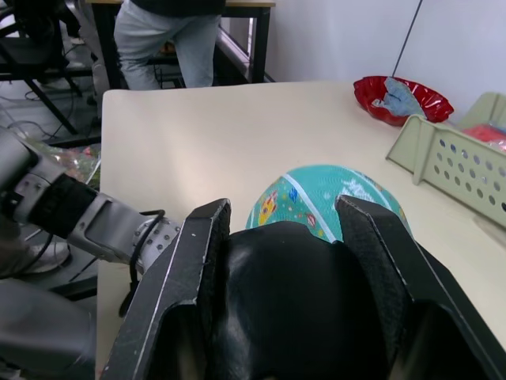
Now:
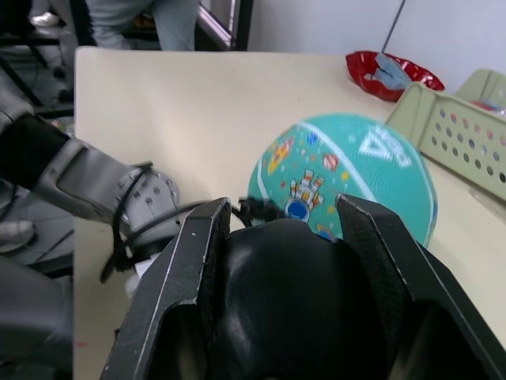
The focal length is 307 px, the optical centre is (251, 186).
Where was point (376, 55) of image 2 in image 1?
[385, 79]
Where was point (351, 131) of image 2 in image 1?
[326, 189]
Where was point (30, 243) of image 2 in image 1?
[64, 264]
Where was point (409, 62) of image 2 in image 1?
[418, 85]
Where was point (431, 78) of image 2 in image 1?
[439, 102]
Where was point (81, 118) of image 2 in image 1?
[106, 160]
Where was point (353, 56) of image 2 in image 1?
[361, 82]
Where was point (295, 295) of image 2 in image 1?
on the gripper
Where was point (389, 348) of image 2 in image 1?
on the gripper
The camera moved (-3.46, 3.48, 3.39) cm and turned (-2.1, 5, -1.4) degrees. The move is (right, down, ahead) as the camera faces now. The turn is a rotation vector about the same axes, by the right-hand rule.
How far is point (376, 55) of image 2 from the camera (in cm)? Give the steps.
Match in image 1: (385, 79)
Lens distortion: small
Without the rotation = (385, 79) rotated by (2.1, -5, 1.4) degrees = (358, 73)
Disparity in x = 358 - 376 = -18 px
Pixels from centre = 358 - 251 = 107 px
Depth = (focal length · move right - pixels from centre · move ahead) / disparity = (307 · (-3.46) - 107 · 3.39) / (-18) = (-1062.22 - 362.73) / (-18) = -1424.95 / (-18) = 79.2 cm
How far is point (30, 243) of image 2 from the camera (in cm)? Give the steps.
Match in image 1: (64, 264)
Lens distortion: small
Without the rotation = (64, 264) rotated by (2.1, -5, 1.4) degrees = (25, 251)
Disparity in y = 251 - 243 = 8 px, too small to triangulate
Depth by eye ≈ 107.6 cm
